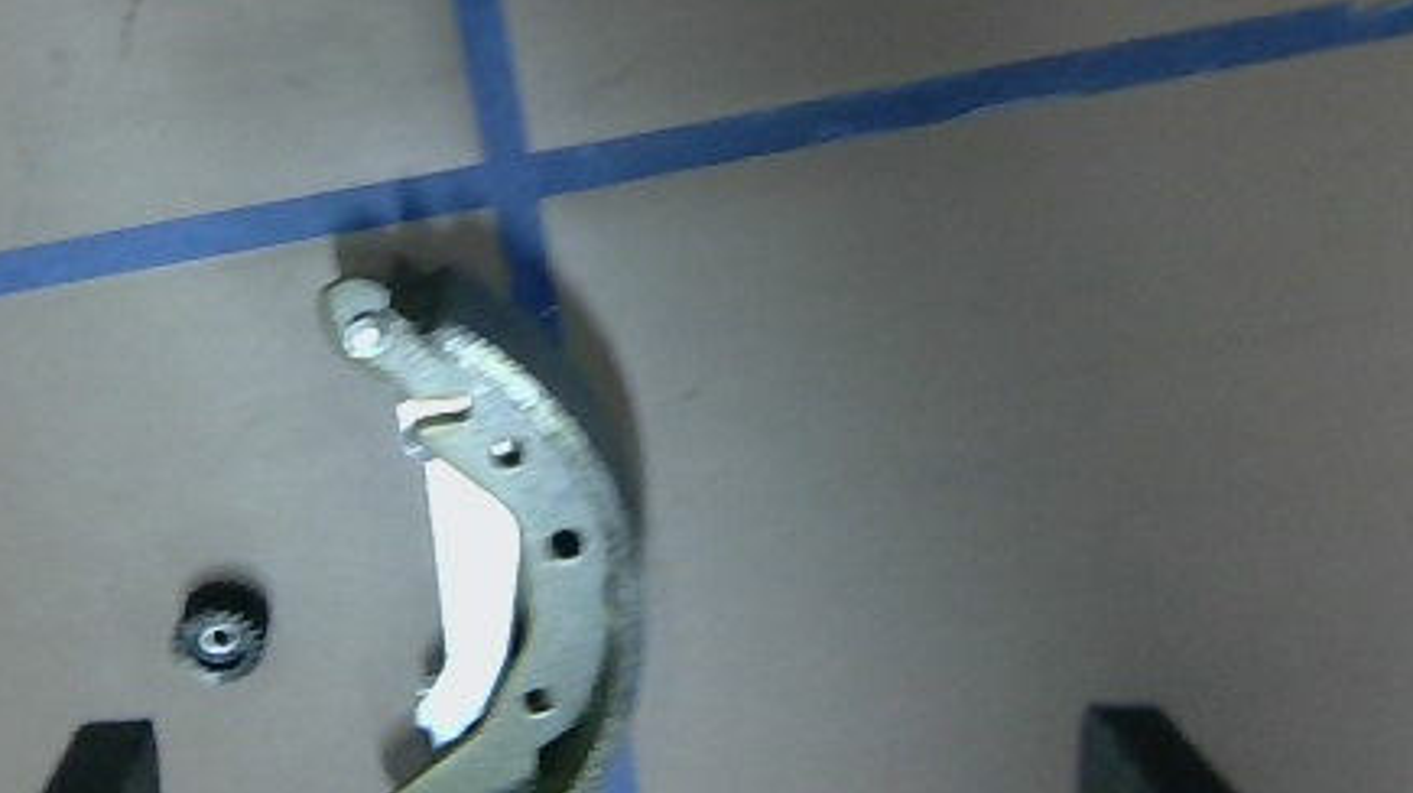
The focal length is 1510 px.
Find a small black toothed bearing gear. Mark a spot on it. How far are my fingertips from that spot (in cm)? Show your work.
Where the fingertips would meet: at (609, 744), depth: about 16.0 cm
Small black toothed bearing gear: at (219, 638), depth: about 35.1 cm
Ahead = object depth - fingertip depth = 35.1 - 16.0 = 19.1 cm
Right of the fingertips: about -7.6 cm
Down from the fingertips: about 4.4 cm
Distance = sqrt(ahead^2 + right^2 + down^2) = sqrt(19.1^2 + (-7.6)^2 + 4.4^2) = 21.0 cm
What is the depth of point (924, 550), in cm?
35.8
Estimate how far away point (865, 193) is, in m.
0.327
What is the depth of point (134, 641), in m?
0.359
